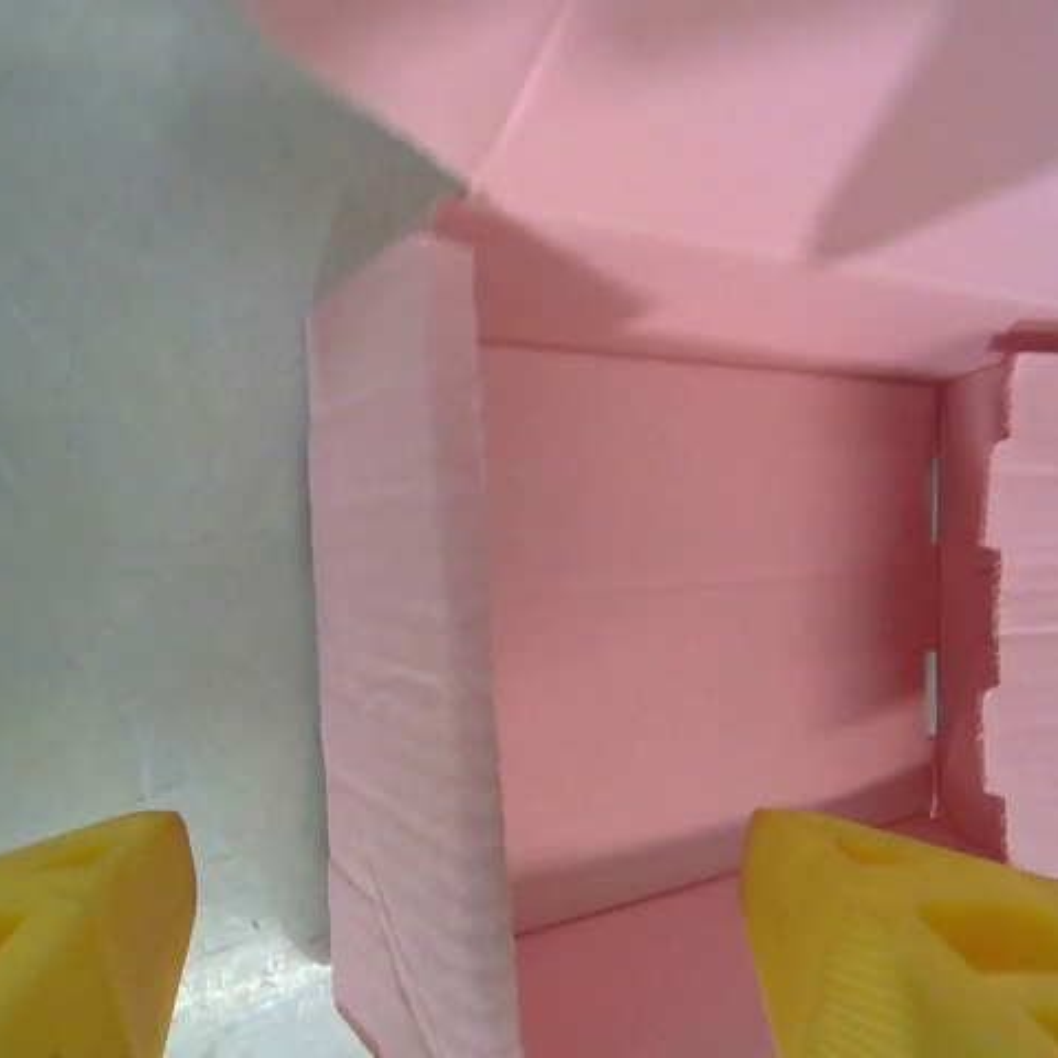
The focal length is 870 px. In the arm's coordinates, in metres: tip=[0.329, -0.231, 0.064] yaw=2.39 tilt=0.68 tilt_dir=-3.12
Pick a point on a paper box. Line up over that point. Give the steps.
Paper box: pixel (743, 439)
Spot straight below the gripper: (466, 859)
Gap right in the image ≈ 0.073 m
Gap up in the image ≈ 0.051 m
Image right, in the arm's axes = (cos(yaw), sin(yaw)) = (cos(2.39), sin(2.39)) = (-0.731, 0.683)
Image up, in the arm's axes = (-sin(yaw), cos(yaw)) = (-0.683, -0.731)
Move = gap right · image right + gap up · image up = 0.073 · (-0.731, 0.683) + 0.051 · (-0.683, -0.731) = (-0.088, 0.013) m
New position = tip + move = (0.329, -0.231) + (-0.088, 0.013) = (0.241, -0.218) m
Length of the move = √((-0.088)² + 0.013²) = 0.089 m
Lined up already (within 0.02 m)? 0.089 ≥ 0.02, so no
